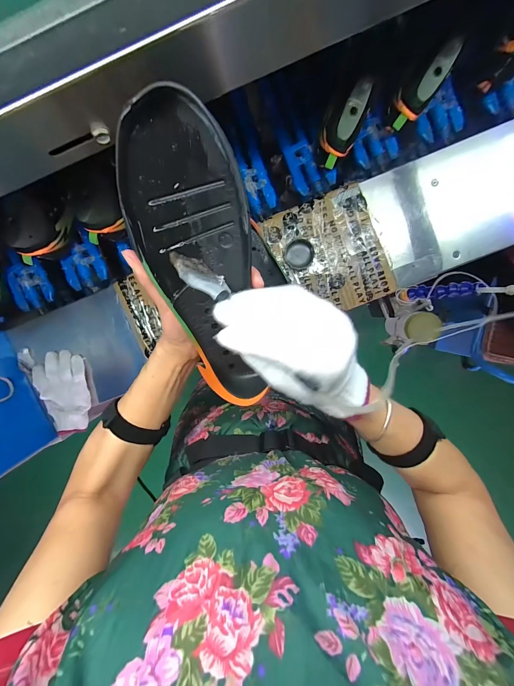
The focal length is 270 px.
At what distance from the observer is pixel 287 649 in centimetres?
13.8

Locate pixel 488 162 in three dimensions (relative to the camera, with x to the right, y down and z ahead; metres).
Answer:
(0.921, -0.715, 1.087)

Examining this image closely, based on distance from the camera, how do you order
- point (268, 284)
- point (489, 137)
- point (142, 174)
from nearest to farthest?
point (142, 174), point (268, 284), point (489, 137)

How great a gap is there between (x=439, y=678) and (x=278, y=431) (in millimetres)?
237

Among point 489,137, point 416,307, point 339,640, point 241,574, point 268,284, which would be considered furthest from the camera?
point 489,137

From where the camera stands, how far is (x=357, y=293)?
59.4 cm

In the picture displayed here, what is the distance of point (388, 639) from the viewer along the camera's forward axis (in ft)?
0.48

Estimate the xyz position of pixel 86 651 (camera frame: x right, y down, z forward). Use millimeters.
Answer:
(-94, 169, 150)

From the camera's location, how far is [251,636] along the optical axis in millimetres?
142

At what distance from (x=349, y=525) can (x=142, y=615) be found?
140mm

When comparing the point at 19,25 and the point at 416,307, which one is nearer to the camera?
the point at 19,25

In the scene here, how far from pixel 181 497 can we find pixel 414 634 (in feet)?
0.59

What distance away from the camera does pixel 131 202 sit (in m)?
0.21

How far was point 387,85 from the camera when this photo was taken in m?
0.57

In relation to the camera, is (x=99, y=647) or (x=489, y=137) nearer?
(x=99, y=647)

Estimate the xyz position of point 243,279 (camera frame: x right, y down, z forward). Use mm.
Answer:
(-13, -58, 250)

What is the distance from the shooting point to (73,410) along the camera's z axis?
24.14 inches

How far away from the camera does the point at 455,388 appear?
138.1cm

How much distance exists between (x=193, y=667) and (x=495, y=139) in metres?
1.61

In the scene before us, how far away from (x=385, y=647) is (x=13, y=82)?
17.32 inches

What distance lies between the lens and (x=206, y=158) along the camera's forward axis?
0.655 ft

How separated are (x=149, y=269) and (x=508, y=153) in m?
1.49

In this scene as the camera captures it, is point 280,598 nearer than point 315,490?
Yes
